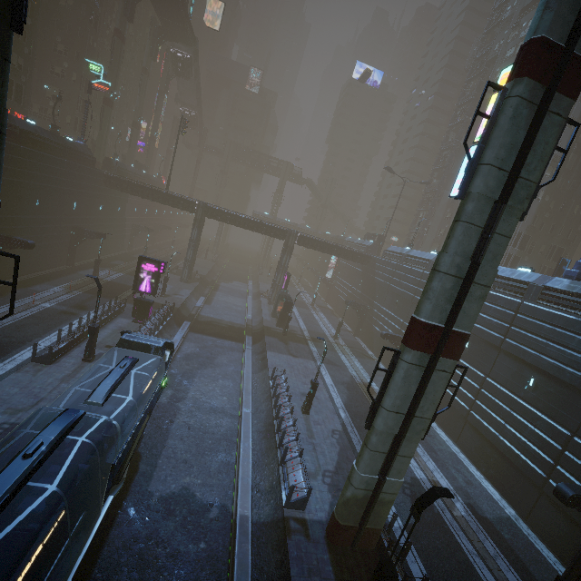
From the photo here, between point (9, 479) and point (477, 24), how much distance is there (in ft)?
330

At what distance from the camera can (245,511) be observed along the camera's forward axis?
12.8m

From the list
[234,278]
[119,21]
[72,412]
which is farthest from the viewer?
[234,278]

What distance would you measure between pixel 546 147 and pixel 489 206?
2.41 m

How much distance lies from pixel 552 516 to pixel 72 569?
22.0 m

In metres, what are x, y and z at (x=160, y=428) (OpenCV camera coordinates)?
(-7.55, 7.97, 16.84)

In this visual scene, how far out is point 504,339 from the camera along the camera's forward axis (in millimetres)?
20922

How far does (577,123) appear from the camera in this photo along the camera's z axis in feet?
31.2

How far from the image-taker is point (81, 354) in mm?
19438

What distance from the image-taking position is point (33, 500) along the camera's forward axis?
25.5 ft

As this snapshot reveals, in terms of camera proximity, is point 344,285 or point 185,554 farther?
point 344,285

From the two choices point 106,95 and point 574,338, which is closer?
point 574,338

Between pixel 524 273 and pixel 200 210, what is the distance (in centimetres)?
3827

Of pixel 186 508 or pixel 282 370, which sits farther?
pixel 282 370

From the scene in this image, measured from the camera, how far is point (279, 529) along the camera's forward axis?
1248 cm

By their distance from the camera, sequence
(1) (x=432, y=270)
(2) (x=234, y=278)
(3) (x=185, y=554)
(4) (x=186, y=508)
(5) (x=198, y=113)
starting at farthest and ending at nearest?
(5) (x=198, y=113)
(2) (x=234, y=278)
(4) (x=186, y=508)
(3) (x=185, y=554)
(1) (x=432, y=270)

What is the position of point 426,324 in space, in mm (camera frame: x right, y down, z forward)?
(4738, 1188, 10141)

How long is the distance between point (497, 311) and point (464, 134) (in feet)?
147

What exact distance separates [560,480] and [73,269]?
46.4m

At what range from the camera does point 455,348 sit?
10523 mm

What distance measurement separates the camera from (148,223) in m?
59.6

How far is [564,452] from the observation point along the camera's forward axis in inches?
622

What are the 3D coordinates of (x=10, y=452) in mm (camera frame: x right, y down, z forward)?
(-10341, 5983, 10727)
